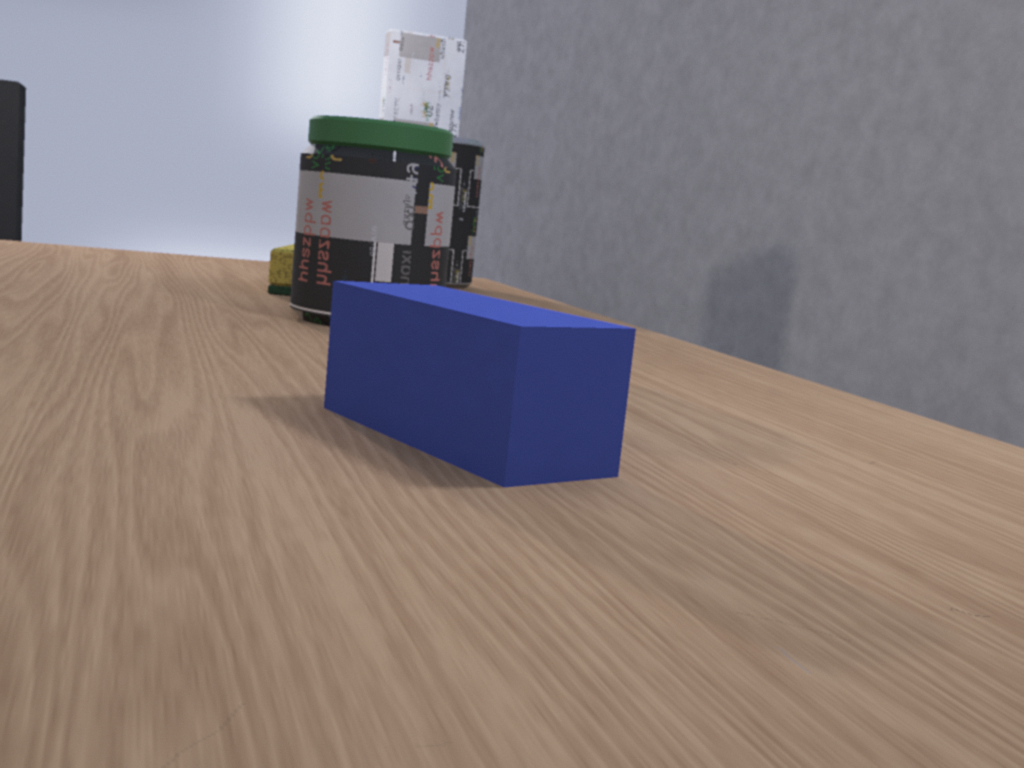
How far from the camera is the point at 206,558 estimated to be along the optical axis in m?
0.206

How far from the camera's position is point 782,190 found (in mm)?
3548

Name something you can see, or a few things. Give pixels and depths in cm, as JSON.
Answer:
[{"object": "jar", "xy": [370, 208], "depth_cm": 55.2}]

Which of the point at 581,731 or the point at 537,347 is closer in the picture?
the point at 581,731

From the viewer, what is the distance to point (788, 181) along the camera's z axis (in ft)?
11.565

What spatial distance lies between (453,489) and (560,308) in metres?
0.555

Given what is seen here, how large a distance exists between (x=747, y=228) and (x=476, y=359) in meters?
3.534

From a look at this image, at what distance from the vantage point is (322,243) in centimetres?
56.1

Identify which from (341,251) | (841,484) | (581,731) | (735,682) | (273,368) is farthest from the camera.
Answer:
(341,251)

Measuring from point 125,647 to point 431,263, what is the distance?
42.3 centimetres

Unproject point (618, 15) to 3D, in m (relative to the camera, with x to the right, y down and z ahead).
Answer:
(0.424, -1.469, 4.352)

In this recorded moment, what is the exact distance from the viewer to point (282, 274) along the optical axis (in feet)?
2.300

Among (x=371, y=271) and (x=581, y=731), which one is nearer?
(x=581, y=731)

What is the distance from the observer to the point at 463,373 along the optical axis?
0.965 ft

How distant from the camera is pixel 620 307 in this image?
14.183 ft

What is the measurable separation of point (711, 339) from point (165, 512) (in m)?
3.702

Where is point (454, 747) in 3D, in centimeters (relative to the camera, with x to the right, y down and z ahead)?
(-0.8, 4.8, 14.4)

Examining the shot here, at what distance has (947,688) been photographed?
0.181 m
